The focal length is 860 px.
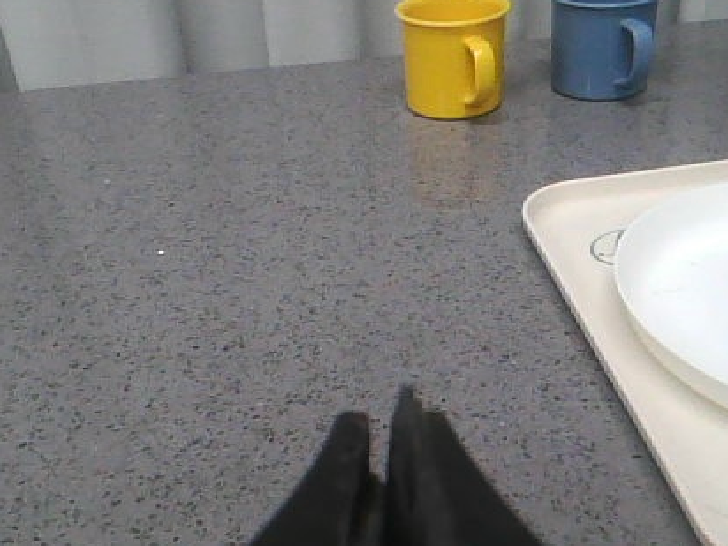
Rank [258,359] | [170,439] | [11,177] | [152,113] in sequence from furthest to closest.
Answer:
1. [152,113]
2. [11,177]
3. [258,359]
4. [170,439]

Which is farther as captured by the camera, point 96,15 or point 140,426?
point 96,15

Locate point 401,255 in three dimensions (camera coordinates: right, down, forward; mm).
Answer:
(19, -9, 438)

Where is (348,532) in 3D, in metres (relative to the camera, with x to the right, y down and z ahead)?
(-0.001, 0.025, 0.084)

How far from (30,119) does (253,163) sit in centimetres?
19.8

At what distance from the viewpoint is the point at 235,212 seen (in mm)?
491

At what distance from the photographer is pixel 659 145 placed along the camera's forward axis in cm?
52.8

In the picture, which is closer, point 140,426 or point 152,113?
point 140,426

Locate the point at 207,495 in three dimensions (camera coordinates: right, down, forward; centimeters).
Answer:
(-5.5, 7.9, 30.9)

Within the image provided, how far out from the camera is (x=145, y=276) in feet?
1.443

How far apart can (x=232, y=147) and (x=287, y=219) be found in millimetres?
114

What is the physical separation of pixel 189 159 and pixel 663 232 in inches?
11.78

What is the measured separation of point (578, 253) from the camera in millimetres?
425

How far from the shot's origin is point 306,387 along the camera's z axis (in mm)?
354

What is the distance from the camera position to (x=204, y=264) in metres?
0.446

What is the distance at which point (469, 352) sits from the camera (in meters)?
0.366

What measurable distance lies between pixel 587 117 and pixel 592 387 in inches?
11.12

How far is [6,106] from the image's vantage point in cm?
66.3

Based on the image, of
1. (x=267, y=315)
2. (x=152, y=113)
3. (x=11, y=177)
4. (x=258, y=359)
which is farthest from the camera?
(x=152, y=113)

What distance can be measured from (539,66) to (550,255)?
299 millimetres

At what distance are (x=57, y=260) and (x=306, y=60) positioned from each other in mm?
312

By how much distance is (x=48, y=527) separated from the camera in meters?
0.303

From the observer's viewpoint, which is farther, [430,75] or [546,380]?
[430,75]
